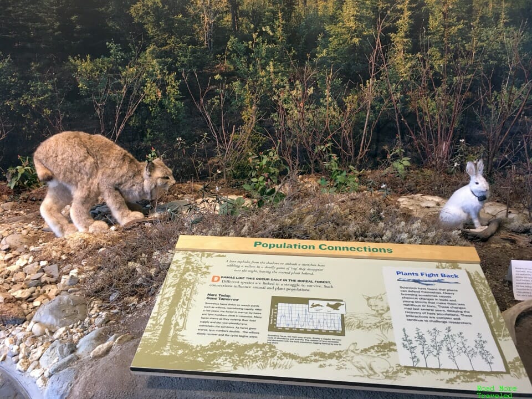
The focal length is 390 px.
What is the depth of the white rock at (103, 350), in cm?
271.1
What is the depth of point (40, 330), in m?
3.079
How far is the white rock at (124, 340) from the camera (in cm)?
281.1
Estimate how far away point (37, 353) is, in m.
2.895
